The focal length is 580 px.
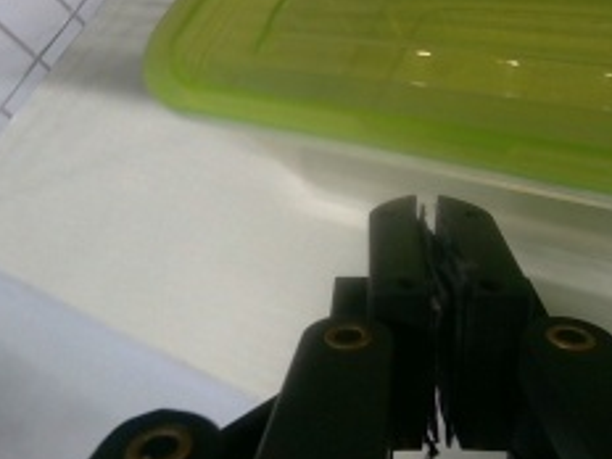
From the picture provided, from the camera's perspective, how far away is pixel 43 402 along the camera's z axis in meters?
0.180

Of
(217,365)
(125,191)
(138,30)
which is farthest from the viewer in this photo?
(138,30)

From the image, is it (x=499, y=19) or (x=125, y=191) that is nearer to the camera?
(x=499, y=19)

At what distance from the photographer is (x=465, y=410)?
7.6 centimetres

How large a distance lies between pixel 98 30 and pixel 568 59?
19.0 centimetres

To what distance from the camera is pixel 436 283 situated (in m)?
0.081

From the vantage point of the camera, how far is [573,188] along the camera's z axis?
2.95 inches

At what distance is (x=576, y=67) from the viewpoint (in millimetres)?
144

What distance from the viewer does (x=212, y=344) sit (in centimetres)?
14.8

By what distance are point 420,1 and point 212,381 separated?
0.426 ft

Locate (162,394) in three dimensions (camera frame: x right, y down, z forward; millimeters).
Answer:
(-39, 46, 164)

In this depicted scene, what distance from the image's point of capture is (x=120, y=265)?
0.574 ft

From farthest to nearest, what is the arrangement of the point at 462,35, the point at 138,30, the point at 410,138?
the point at 138,30, the point at 462,35, the point at 410,138

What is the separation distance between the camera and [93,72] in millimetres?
234

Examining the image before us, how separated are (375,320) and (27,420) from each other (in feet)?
0.473

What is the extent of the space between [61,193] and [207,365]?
94 mm

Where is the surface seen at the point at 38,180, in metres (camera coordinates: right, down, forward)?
(-0.094, -0.017, 0.213)

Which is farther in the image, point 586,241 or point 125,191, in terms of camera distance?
point 125,191

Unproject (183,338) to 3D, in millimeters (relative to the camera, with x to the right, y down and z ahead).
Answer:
(-31, 28, 153)

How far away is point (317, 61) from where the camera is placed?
0.182 meters

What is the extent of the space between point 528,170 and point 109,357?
0.468 feet

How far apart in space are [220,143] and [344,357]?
12.7cm

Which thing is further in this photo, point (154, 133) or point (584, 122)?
point (154, 133)
